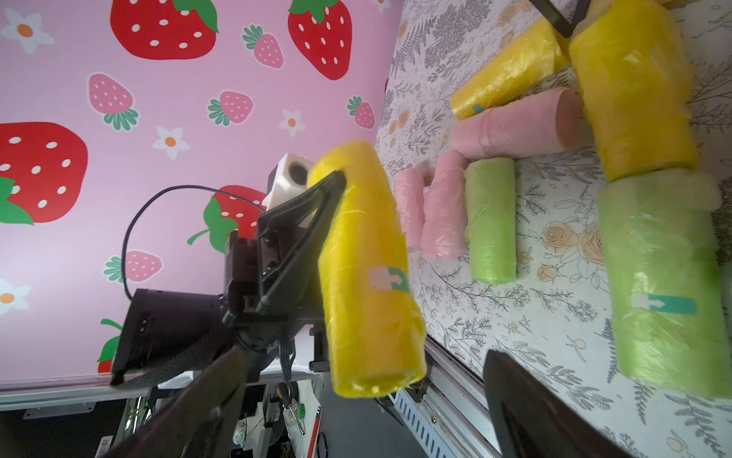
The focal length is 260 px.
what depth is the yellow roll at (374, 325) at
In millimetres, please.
107mm.
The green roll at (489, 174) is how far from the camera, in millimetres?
305mm.
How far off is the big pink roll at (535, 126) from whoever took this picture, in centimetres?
26.5cm.
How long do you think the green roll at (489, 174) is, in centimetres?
13.7cm.
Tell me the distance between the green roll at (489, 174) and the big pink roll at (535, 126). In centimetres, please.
6.2cm.
